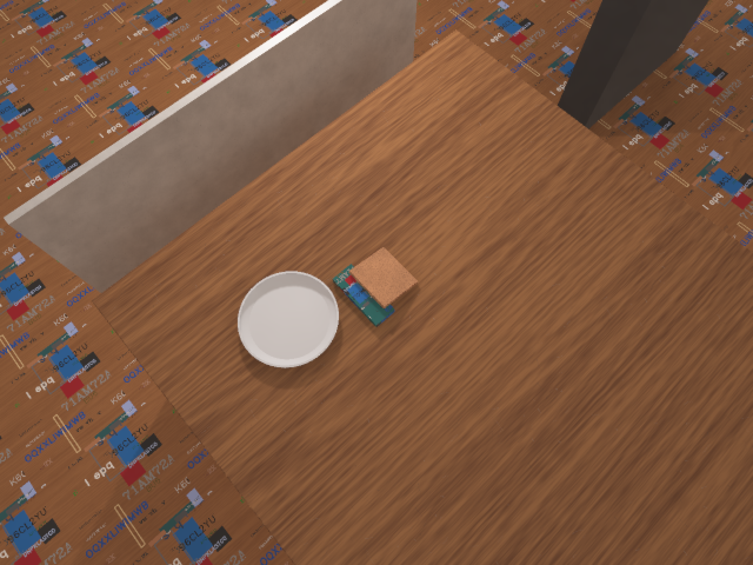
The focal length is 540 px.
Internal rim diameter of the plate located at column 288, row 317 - 185 mm
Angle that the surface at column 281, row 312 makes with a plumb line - 90 degrees
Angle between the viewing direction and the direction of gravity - 22 degrees
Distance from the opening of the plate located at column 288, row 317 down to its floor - 14 mm
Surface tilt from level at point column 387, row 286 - 11 degrees
